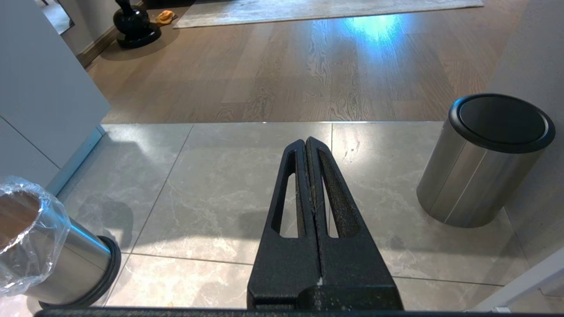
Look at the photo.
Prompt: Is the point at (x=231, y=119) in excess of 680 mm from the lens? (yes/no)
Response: yes

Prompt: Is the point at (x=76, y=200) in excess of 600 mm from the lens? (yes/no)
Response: yes

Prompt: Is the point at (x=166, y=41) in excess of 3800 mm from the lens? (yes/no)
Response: no

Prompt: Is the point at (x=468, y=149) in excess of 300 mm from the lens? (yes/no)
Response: yes

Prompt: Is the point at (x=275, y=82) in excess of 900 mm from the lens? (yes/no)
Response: yes

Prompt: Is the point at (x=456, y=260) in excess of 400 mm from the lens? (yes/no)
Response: yes

